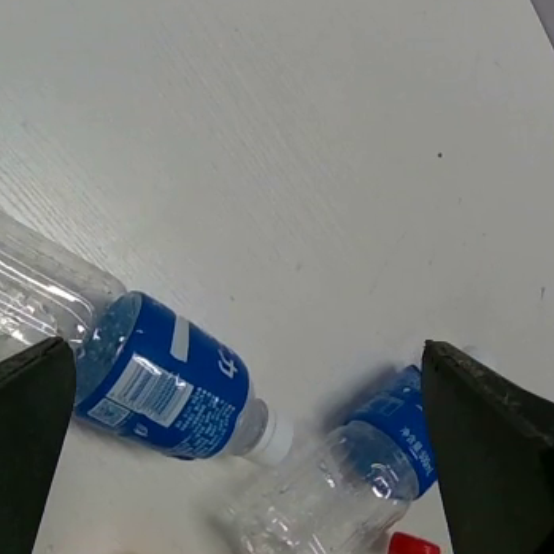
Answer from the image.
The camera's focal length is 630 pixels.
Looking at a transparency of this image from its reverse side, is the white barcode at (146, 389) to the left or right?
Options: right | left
right
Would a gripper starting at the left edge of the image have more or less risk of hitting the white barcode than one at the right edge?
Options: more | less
more
